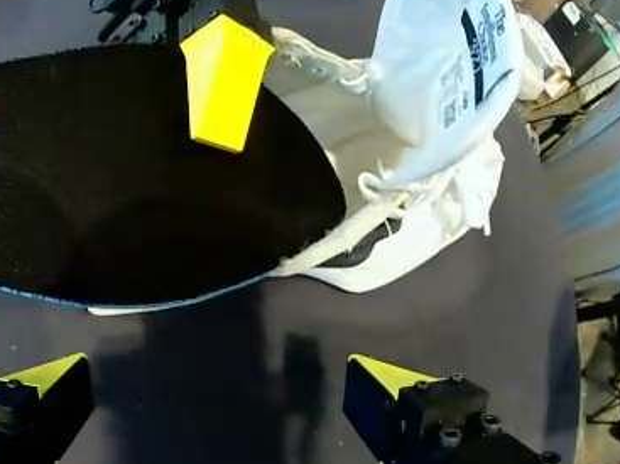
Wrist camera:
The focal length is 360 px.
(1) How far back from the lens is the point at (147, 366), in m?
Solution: roughly 0.17 metres
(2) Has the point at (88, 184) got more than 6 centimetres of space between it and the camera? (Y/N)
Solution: Y
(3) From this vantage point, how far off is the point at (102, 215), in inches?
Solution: roughly 3 inches
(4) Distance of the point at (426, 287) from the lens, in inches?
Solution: roughly 9 inches
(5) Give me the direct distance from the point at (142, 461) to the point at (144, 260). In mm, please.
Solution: roughly 147 millimetres
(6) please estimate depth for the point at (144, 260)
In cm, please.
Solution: roughly 9 centimetres
